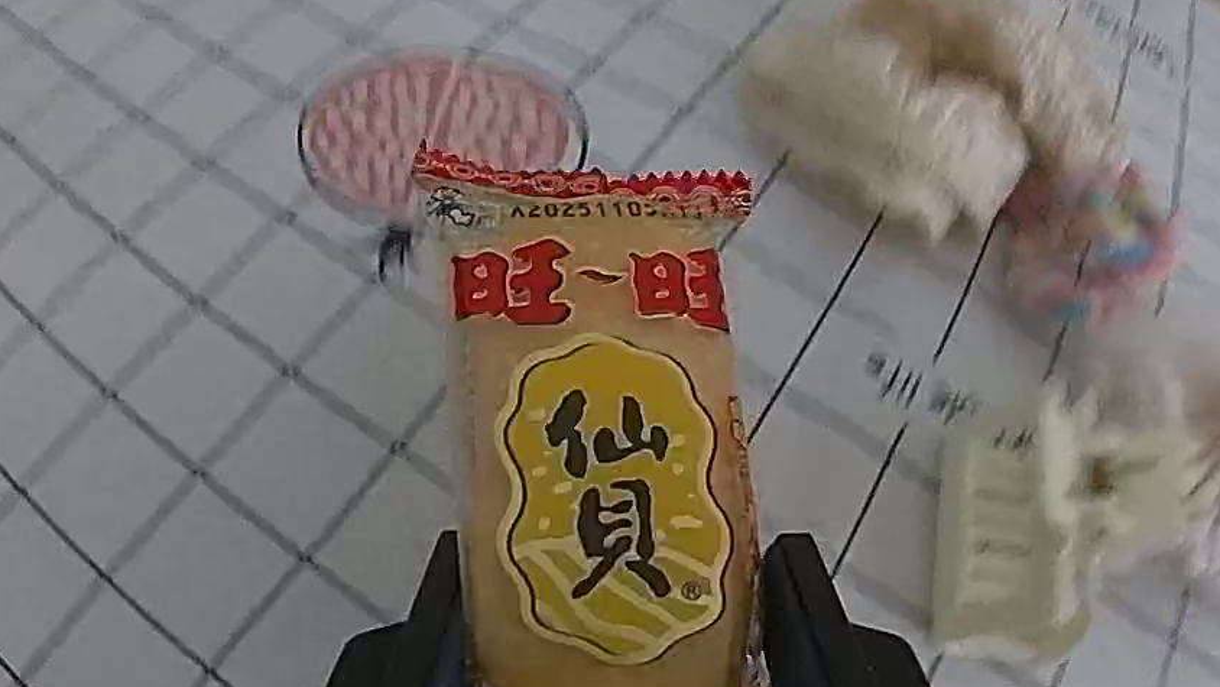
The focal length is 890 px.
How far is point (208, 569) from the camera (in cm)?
15.3
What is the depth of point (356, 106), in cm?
21.7
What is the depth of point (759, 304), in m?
0.203
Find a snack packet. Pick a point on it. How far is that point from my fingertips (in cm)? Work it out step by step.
Where the fingertips would meet: pixel (616, 563), depth ≈ 13.1 cm
Snack packet: pixel (602, 450), depth ≈ 10.9 cm
Forward = object depth − fingertip depth = 10.9 − 13.1 = -2.2 cm
Right of the fingertips ≈ -0.2 cm
Down from the fingertips ≈ -2.0 cm
Total distance = √(forward² + right² + down²) = √((-2.2)² + (-0.2)² + (-2.0)²) = 3.0 cm
